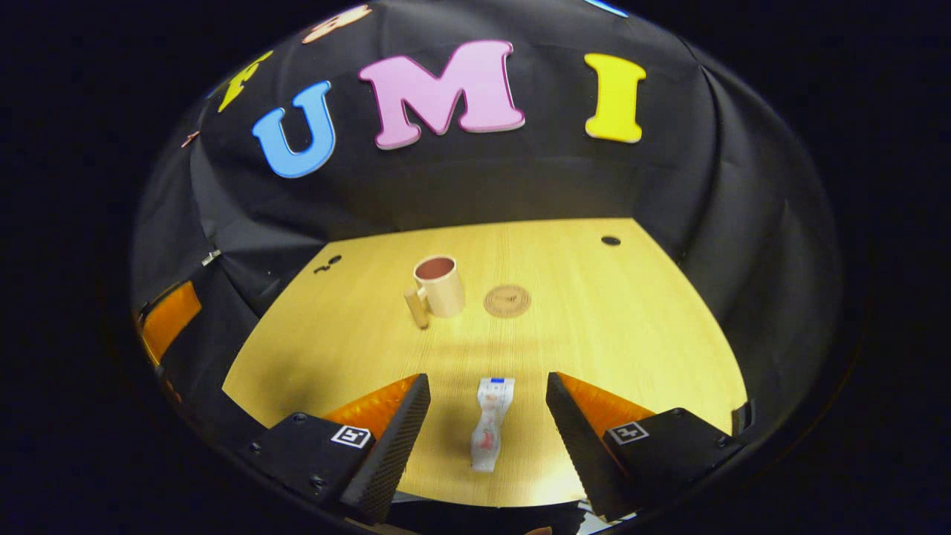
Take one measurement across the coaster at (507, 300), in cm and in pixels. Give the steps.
True size ≈ 8.9 cm
Edges: (484, 301), (530, 301)
Apparent size = 530 - 484 = 46 px
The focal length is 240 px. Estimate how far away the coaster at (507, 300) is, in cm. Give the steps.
Depth = focal length * true size / apparent size = 240 * 8.9 / 46 = 46.4 cm
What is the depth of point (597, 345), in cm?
32.3
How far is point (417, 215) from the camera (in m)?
0.687
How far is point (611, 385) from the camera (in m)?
0.260
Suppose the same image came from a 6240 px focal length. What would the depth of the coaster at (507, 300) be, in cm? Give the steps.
Depth = focal length * true size / apparent size = 6240 * 8.9 / 46 = 1207.3 cm
